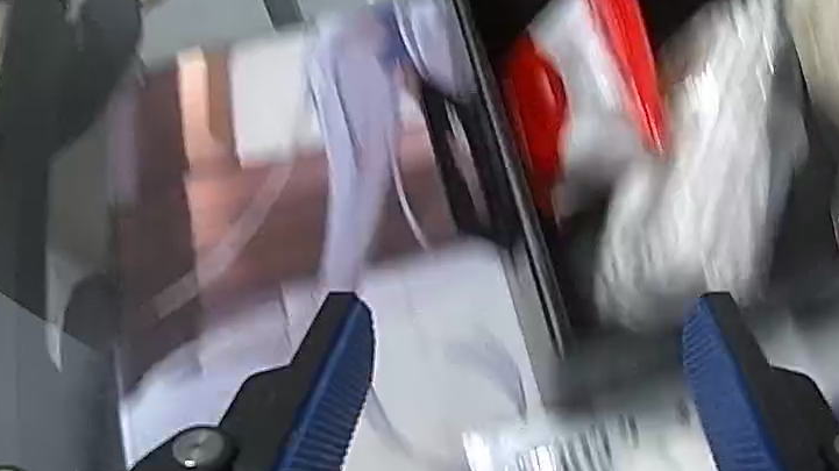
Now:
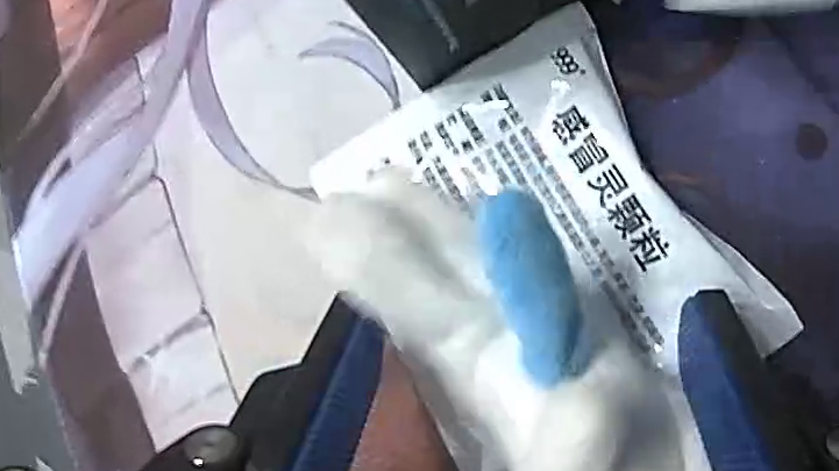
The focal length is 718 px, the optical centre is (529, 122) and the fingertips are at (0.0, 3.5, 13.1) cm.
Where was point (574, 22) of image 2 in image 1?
[684, 382]
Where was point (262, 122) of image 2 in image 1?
[404, 400]
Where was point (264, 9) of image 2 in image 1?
[420, 302]
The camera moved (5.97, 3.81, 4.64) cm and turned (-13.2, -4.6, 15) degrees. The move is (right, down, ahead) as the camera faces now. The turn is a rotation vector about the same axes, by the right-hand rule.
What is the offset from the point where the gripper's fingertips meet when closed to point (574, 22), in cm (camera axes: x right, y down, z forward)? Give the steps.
In image 1: (684, 382)
Lens distortion: too large to triangulate
Depth ≈ 15.0 cm
Right of the camera = (x - centre x) * depth / focal length = (574 - 529) * 15.0 / 718 = 0.9 cm
Down from the camera = (y - centre y) * depth / focal length = (22 - 122) * 15.0 / 718 = -2.1 cm
Offset = (right, down, depth) - fingertips = (0.9, -2.1, 15.0) - (0.0, 3.5, 13.1) = (0.9, -5.6, 1.9) cm
Between the fingers? no
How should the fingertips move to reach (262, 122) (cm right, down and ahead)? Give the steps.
In image 1: (404, 400)
Lens distortion: noticeable, but triangulation still works here
Corrected for the turn = (404, 400) rotated by (13.2, 4.6, -15) degrees = (518, 236)
Parallax in x = 518 - 262 = 256 px
Pixels from centre = 518 - 529 = -11 px
Depth = (focal length * move right - pixels from centre * move ahead) / parallax = (718 * 5.97 - (-11) * 4.64) / 256 = (4286.46 - (-51.04)) / 256 = 4337.5 / 256 = 16.9 cm
Right of the camera ≈ -6.7 cm
Down from the camera ≈ 0.0 cm
Offset = (right, down, depth) - fingertips = (-6.7, 0.0, 16.9) - (0.0, 3.5, 13.1) = (-6.7, -3.5, 3.8) cm
Between the fingers? no
